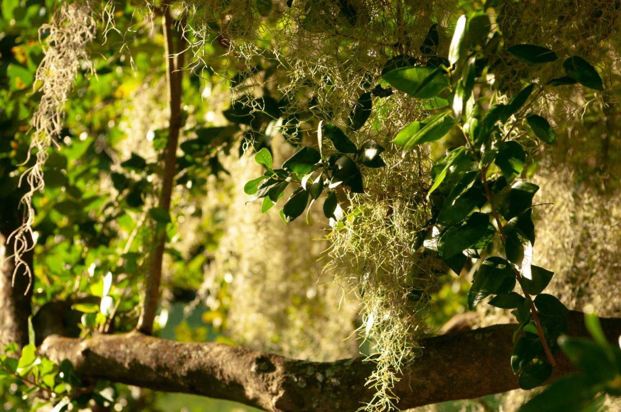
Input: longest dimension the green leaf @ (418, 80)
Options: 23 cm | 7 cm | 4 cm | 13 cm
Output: 7 cm
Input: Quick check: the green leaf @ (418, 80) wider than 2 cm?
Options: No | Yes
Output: Yes
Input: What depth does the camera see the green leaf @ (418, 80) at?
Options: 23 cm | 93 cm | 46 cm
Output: 93 cm
